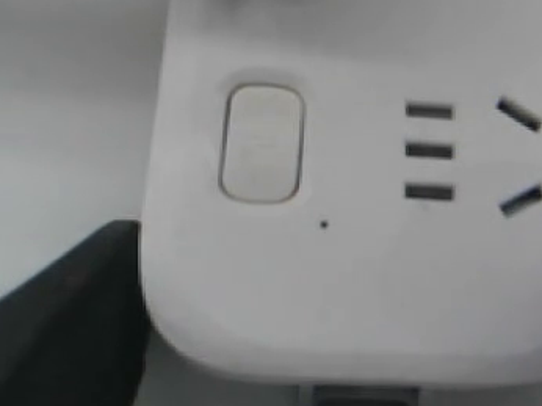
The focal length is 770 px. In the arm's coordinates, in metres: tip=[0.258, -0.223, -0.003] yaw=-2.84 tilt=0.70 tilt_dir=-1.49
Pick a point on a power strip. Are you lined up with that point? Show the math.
Power strip: at (381, 192)
Going straight down, the gripper lands at: (384, 303)
Offset right in the image ≈ -0.003 m
Offset up in the image ≈ 0.015 m
Image right, in the arm's axes = (cos(yaw), sin(yaw)) = (cos(-2.84), sin(-2.84)) = (-0.955, -0.297)
Image up, in the arm's axes = (-sin(yaw), cos(yaw)) = (0.297, -0.955)
Move = offset right × image right + offset up × image up = -0.003 × (-0.955, -0.297) + 0.015 × (0.297, -0.955) = (0.007, -0.013) m
Target = tip + move = (0.258, -0.223) + (0.007, -0.013) = (0.265, -0.236) m
Length of the move = √(0.007² + (-0.013)²) = 0.015 m
Lined up (within 0.02 m)? 0.015 < 0.02, so yes
